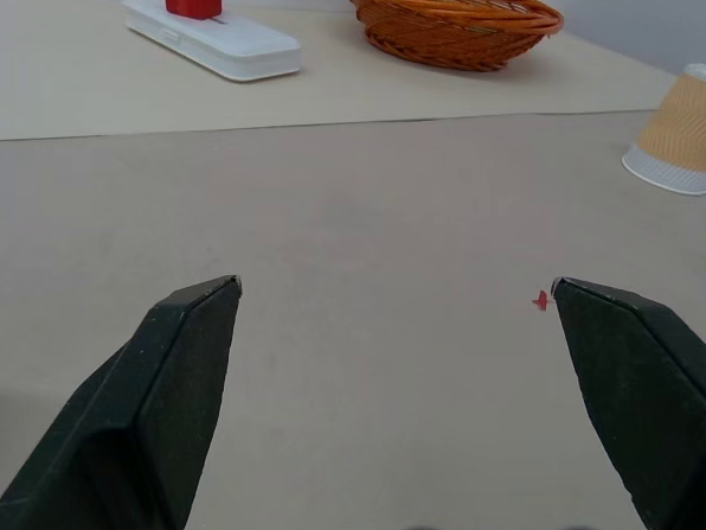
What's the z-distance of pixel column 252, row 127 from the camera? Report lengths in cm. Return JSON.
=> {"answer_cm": 35.5}
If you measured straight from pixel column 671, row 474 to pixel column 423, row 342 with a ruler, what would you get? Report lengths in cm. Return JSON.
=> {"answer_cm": 14.2}
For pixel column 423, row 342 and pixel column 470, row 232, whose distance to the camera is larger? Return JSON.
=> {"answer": "pixel column 470, row 232"}
